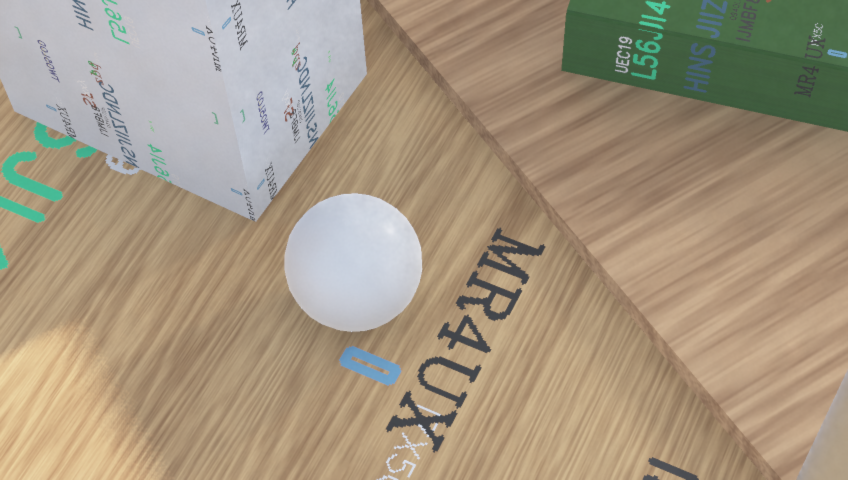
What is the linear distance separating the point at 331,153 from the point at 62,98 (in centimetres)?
8.6

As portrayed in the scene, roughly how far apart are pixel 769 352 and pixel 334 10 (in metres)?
0.164

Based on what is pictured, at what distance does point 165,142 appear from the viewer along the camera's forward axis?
0.419m

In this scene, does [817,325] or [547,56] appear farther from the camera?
[547,56]

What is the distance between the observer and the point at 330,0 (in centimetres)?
41.4

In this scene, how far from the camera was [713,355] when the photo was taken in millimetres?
390

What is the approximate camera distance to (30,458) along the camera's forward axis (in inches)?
15.21

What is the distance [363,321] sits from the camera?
0.386 metres

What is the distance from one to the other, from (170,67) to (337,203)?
0.060m

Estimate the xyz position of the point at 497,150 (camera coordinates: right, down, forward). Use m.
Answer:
(0.024, -0.029, 0.439)

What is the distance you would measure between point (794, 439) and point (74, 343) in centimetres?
20.9

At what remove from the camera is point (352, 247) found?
0.377 metres

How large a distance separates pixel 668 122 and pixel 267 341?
145 millimetres

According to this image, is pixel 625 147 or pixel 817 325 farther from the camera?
pixel 625 147

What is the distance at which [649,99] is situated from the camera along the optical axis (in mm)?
443

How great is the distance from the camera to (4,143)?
451 millimetres

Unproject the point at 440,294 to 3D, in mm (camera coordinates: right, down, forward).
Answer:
(5, 16, 413)

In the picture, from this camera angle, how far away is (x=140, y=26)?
37.4 cm

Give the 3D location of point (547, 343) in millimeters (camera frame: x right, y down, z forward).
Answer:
(36, 30, 402)

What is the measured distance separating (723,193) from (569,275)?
0.054 meters
